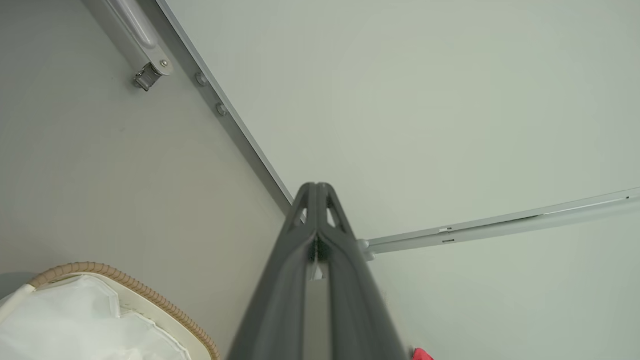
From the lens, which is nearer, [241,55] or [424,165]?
[241,55]

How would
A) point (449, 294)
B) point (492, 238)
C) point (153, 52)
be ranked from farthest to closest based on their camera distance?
point (449, 294), point (492, 238), point (153, 52)

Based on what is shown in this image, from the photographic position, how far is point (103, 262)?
17.15 inches

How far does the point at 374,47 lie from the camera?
22.96 inches

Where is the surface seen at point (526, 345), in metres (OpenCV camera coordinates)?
(0.892, 0.714, 1.199)

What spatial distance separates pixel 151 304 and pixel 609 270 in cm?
124.9

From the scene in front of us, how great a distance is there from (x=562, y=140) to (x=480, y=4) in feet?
1.230

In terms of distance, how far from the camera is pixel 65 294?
0.955 feet

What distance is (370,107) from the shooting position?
66.7 cm

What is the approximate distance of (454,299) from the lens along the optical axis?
3.545 feet

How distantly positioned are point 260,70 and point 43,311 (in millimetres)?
575

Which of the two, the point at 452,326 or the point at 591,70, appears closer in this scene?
the point at 591,70

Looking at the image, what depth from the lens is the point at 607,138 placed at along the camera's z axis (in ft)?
2.026

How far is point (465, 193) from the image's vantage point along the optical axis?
2.550ft

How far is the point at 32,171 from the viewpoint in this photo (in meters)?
0.377

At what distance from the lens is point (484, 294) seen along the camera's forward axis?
1033 mm

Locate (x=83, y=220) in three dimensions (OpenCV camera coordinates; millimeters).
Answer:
(-380, 65, 423)

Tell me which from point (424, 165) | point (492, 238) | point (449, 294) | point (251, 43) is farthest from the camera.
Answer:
point (449, 294)

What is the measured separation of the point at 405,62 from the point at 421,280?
794mm

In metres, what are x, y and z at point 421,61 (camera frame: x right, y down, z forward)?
(0.212, -0.249, 0.585)

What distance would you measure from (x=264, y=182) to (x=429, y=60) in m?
0.577

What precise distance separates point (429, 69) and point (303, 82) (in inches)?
10.88

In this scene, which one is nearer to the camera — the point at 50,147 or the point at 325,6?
the point at 50,147
